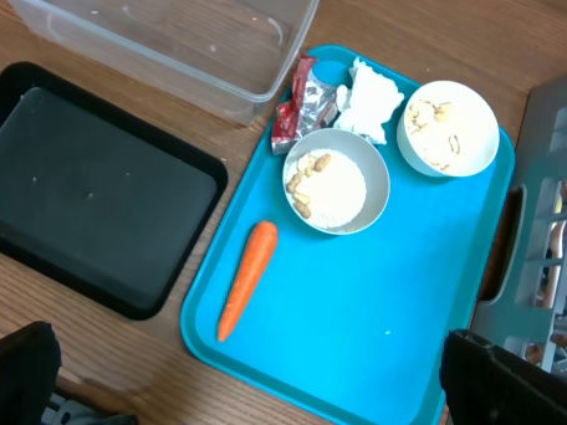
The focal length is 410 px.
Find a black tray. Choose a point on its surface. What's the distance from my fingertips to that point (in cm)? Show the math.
Where the fingertips would meet: pixel (247, 345), depth ≈ 9.5 cm
Black tray: pixel (60, 180), depth ≈ 44.6 cm
Forward = object depth - fingertip depth = 44.6 - 9.5 = 35.1 cm
Right of the fingertips ≈ -21.0 cm
Down from the fingertips ≈ -5.8 cm
Straight-line distance = sqrt(forward^2 + right^2 + down^2) = sqrt(35.1^2 + (-21.0)^2 + (-5.8)^2) = 41.3 cm
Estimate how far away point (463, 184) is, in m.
0.51
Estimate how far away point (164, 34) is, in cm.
50.0
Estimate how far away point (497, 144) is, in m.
0.47
